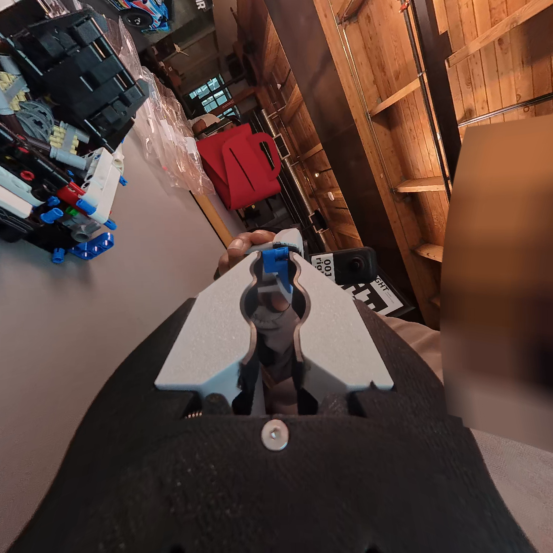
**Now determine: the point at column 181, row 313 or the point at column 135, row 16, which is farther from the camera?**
point at column 135, row 16

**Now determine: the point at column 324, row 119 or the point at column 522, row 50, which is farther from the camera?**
point at column 324, row 119

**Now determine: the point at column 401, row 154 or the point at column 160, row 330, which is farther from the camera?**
point at column 401, row 154

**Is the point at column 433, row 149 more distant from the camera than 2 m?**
yes

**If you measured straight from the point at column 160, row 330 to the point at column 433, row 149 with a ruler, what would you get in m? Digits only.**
4.28

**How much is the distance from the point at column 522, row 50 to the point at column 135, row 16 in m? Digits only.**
3.16

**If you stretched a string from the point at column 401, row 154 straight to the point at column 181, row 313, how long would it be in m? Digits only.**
4.77

